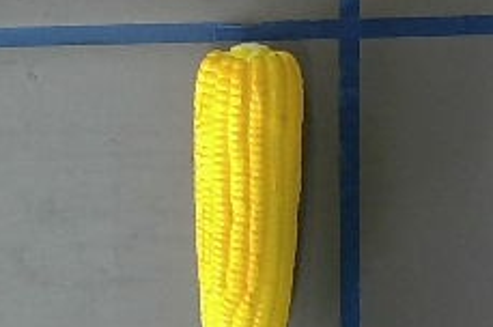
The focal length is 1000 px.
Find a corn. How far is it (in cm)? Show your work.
Location: (248, 95)
Edges: (196, 231), (296, 231)
Apparent size = 296 − 196 = 100 px
Actual size ≈ 4.6 cm
Distance from the camera = focal length × actual size ÷ apparent size = 1000 × 4.6 ÷ 100 = 46.0 cm
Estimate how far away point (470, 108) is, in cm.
48.9
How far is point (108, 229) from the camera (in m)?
0.508
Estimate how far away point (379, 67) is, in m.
0.489
